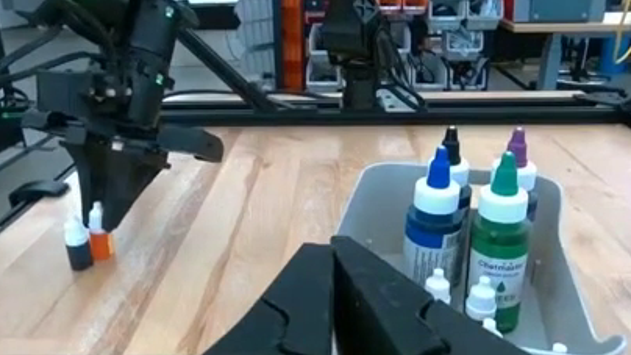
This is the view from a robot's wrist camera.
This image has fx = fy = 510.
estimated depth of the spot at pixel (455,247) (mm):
327
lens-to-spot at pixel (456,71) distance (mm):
2274
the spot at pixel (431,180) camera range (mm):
319
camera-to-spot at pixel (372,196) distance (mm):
394
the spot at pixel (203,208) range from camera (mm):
509
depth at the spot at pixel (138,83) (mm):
402
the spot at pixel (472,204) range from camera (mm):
374
